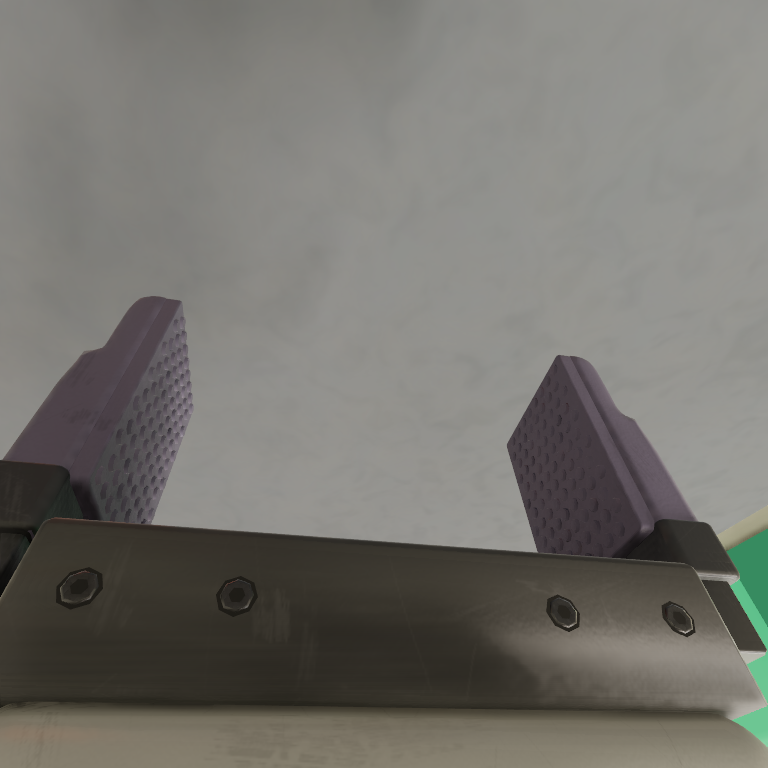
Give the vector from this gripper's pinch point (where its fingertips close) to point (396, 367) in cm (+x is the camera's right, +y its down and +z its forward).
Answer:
(1.3, -1.1, 20.1)

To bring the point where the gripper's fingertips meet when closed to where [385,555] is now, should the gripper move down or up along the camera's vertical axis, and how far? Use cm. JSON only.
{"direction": "down", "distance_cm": 2.4}

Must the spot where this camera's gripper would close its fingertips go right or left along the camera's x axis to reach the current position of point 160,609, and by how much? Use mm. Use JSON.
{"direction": "left", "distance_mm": 22}

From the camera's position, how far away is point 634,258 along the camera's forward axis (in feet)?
0.92

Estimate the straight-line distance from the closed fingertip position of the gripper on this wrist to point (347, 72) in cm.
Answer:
16.2

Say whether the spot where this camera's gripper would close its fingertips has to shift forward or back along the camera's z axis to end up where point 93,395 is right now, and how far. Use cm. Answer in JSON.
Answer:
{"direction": "back", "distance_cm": 4.7}

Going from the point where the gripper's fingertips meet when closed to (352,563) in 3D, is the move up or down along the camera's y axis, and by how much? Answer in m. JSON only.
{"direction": "down", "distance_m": 0.025}

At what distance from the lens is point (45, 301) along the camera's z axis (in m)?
0.29

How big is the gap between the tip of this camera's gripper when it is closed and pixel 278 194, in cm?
16.2

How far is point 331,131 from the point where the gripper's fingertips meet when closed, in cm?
15.7

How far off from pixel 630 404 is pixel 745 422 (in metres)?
0.11

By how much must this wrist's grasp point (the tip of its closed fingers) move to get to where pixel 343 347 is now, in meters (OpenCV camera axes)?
(-0.023, -0.024, 0.187)

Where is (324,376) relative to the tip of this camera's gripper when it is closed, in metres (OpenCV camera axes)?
(-0.038, -0.005, 0.204)

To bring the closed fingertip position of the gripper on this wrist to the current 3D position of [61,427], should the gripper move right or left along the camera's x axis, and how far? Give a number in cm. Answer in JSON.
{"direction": "left", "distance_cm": 4.9}

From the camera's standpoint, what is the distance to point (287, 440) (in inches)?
15.00

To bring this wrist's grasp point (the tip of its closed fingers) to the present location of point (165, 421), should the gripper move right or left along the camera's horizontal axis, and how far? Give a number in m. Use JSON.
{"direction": "left", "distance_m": 0.046}

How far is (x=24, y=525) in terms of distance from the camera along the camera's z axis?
0.212ft

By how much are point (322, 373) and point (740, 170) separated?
267 mm

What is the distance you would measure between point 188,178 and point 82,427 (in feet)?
0.67

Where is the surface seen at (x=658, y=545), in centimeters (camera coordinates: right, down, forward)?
(5.0, 3.0, 8.7)
